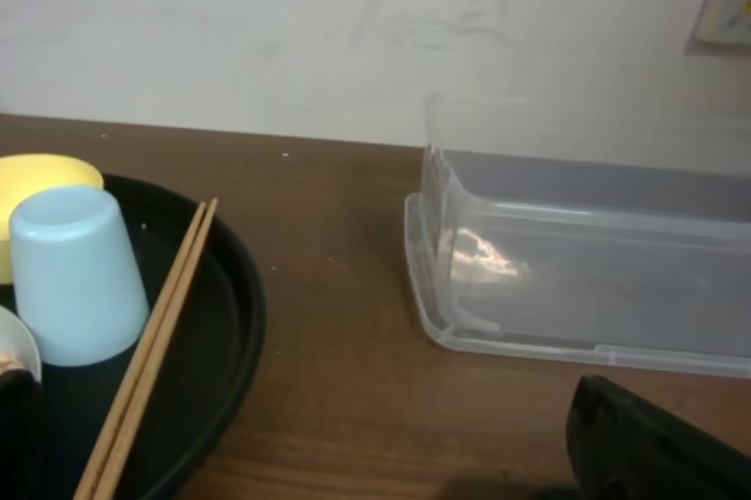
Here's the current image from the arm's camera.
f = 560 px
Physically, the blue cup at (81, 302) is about 4.0 in in length.
